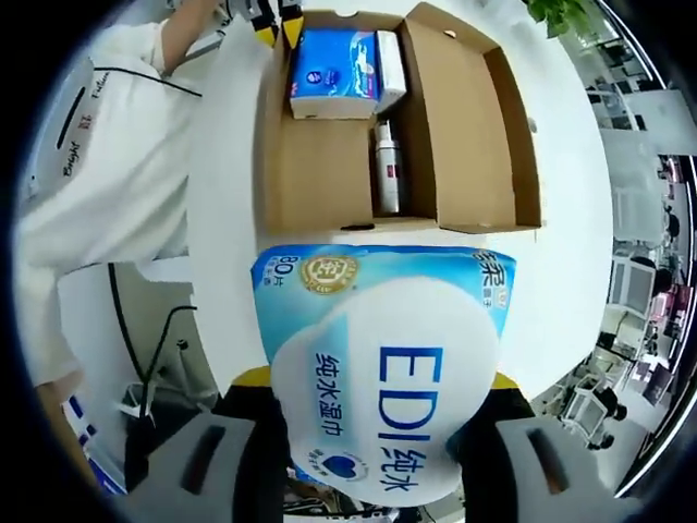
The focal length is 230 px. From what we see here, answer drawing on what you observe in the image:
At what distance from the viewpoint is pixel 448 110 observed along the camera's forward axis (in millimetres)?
196

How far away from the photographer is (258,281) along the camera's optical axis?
0.250 feet

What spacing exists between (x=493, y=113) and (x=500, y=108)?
0.097ft

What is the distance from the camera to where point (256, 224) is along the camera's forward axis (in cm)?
25.5

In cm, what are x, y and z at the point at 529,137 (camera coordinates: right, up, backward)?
(21.5, 17.0, -21.3)

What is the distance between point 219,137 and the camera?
0.732 feet

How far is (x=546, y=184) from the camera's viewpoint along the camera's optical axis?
0.354 m

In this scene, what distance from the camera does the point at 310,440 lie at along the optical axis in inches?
2.58

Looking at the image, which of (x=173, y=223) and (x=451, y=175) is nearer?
(x=451, y=175)

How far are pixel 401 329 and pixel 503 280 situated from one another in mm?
38

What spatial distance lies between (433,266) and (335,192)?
0.725 ft

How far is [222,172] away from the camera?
0.233 metres

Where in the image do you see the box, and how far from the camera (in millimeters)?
(316, 174), 256 millimeters

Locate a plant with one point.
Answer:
(561, 13)

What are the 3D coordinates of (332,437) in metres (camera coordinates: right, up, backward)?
(-0.013, -0.061, -0.064)

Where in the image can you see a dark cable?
(158, 347)

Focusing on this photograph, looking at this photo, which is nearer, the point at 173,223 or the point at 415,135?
the point at 415,135

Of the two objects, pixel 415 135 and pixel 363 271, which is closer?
pixel 363 271

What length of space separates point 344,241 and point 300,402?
22.7cm

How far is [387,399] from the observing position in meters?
0.060
